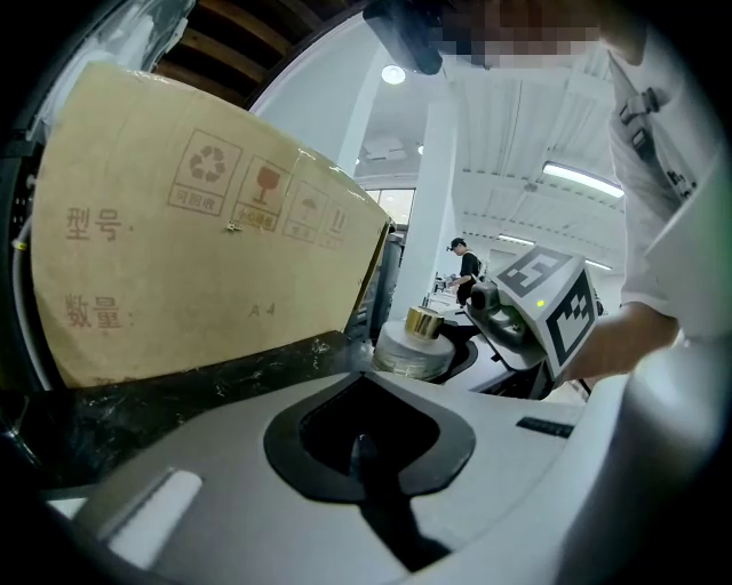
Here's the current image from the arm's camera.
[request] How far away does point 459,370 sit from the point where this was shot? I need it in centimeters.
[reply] ~11.3 cm
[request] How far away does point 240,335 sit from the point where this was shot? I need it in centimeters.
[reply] ~19.1 cm
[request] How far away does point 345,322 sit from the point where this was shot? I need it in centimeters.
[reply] ~41.5 cm
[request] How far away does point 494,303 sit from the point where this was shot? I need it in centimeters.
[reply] ~13.5 cm
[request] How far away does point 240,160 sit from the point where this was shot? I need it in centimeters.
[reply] ~11.8 cm
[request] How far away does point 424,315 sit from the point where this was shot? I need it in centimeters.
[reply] ~13.3 cm
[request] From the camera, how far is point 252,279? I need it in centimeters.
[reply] ~18.0 cm
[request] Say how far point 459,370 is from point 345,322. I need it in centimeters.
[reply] ~32.5 cm
